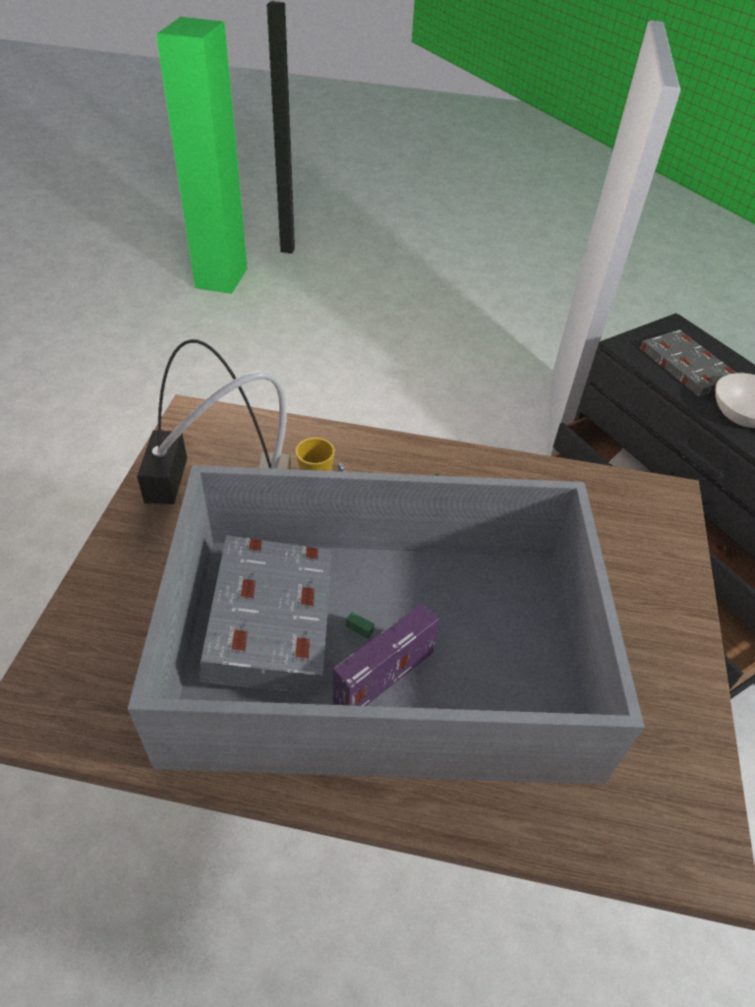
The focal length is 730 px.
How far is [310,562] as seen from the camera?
44.51 inches

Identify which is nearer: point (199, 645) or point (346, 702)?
point (346, 702)

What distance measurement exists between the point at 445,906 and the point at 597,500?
90.7 centimetres

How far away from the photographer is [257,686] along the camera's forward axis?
1.03m

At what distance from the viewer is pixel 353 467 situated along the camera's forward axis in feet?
4.49

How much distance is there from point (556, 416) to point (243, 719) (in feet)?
5.88

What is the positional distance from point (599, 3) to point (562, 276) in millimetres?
1911

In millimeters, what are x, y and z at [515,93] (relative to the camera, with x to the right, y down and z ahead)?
(899, -2666, 4778)

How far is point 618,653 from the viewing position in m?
0.92

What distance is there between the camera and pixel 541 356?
9.404 feet

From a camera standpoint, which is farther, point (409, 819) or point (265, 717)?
point (409, 819)

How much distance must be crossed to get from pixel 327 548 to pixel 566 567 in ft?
1.28

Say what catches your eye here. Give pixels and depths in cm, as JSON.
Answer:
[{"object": "box", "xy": [385, 659], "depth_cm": 98.7}]

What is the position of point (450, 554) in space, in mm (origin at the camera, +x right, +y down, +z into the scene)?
(123, 85, 1235)

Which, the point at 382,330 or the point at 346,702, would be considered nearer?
the point at 346,702

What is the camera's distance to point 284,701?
103.9 centimetres

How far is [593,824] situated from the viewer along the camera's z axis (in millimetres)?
946

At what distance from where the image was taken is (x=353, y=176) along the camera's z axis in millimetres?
3880
